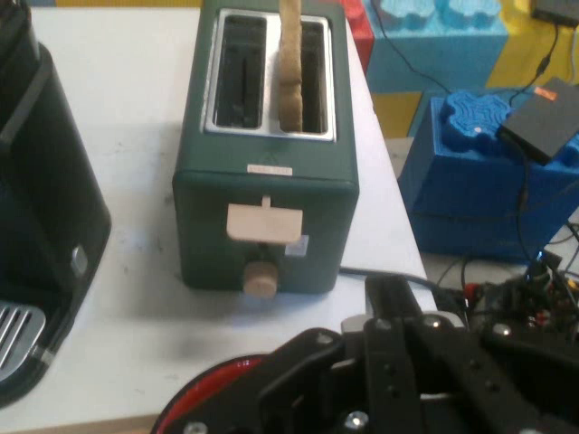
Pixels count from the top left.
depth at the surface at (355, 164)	15.1 in.
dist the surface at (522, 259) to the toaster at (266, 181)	38.4 in.
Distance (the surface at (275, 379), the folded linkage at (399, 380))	1.0 in.
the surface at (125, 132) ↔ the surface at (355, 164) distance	11.9 in.
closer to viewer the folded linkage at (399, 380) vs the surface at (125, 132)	The folded linkage at (399, 380).
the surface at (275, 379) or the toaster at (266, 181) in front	The surface at (275, 379).
